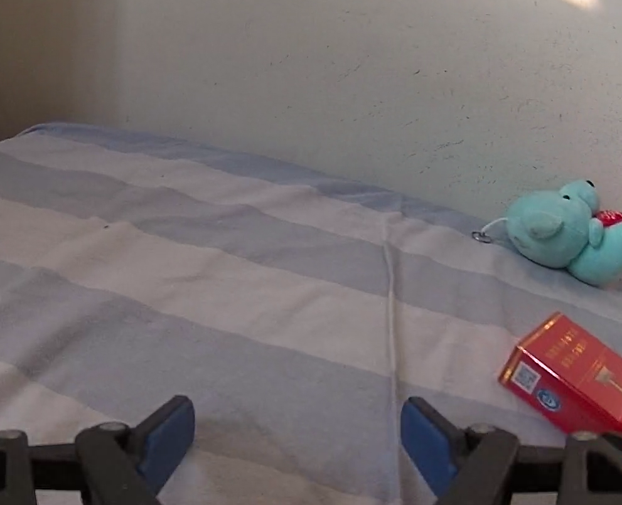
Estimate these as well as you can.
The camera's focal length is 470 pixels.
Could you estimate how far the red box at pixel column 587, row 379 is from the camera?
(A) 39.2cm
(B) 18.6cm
B
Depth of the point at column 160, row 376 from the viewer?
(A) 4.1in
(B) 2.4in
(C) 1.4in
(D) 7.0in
D
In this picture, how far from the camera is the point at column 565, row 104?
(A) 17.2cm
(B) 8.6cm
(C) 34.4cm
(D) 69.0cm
C
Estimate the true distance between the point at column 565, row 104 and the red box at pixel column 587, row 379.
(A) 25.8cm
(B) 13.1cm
A
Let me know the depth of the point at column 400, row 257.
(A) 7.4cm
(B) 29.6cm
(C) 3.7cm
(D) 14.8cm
B
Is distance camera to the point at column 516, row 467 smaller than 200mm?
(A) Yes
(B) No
A
